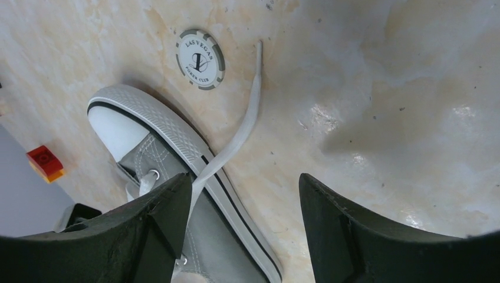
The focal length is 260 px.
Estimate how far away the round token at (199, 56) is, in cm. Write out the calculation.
Real size ~ 3.9 cm
Opposite edges: (190, 29), (210, 89)
Apparent size = sqrt((210 - 190)**2 + (89 - 29)**2) = 63 px
Distance = focal length * real size / apparent size = 260 * 3.9 / 63 = 16.1 cm
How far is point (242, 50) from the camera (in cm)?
14.9
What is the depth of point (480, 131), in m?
0.11
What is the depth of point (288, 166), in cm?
17.8
